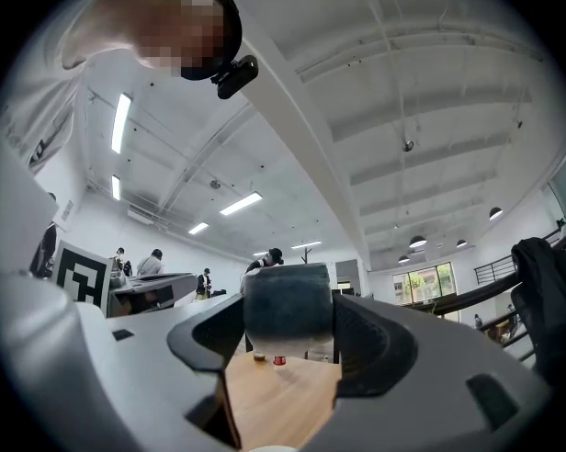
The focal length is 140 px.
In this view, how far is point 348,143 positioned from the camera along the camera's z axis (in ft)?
7.95

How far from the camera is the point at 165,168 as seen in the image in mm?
2708

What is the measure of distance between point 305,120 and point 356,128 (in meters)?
1.96

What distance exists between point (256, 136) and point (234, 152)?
602 mm

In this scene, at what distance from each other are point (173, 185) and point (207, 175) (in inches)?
42.97

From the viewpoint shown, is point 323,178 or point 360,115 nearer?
point 323,178

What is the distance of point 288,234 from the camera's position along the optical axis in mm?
6222

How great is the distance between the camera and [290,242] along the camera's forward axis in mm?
6984

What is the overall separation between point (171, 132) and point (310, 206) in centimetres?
395.1

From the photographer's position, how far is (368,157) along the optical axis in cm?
263.4

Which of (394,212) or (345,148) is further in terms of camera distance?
(394,212)

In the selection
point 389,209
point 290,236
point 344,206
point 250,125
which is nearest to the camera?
point 344,206

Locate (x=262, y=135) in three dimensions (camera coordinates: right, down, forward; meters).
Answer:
(-0.392, -1.692, 2.335)

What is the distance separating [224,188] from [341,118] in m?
3.24

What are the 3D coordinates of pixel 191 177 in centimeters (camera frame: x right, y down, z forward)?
(-218.1, -115.5, 290.7)

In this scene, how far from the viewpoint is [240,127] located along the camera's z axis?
197.9 centimetres

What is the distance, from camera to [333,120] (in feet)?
6.62

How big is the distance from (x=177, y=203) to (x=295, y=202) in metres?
4.04

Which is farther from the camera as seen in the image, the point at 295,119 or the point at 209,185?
the point at 209,185

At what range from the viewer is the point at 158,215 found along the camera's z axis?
4.10 metres

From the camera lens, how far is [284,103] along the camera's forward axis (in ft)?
2.33

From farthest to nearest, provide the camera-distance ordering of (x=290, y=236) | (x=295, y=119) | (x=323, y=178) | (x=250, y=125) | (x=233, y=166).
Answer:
(x=290, y=236), (x=233, y=166), (x=250, y=125), (x=323, y=178), (x=295, y=119)

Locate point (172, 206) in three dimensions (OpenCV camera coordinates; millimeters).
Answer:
(-3918, -711, 4188)
